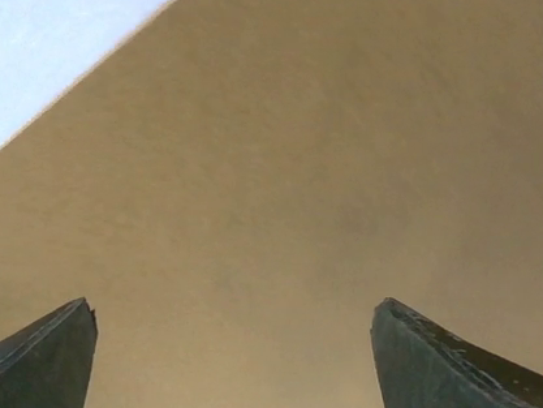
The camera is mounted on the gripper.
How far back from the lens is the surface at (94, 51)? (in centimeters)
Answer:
Roughly 70.5 cm.
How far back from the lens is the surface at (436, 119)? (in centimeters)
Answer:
Roughly 16.1 cm.
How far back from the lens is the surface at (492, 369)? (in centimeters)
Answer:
Roughly 9.4 cm.
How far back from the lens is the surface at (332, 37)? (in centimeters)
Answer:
Roughly 14.0 cm.
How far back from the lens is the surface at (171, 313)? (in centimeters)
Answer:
Roughly 22.0 cm.
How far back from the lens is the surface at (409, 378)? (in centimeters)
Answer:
Roughly 11.6 cm.
